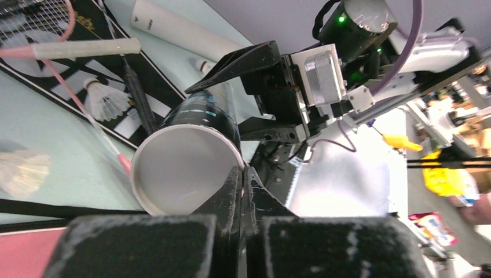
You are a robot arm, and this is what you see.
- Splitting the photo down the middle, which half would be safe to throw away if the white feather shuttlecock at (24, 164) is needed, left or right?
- right
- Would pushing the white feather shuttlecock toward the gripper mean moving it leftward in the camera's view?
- no
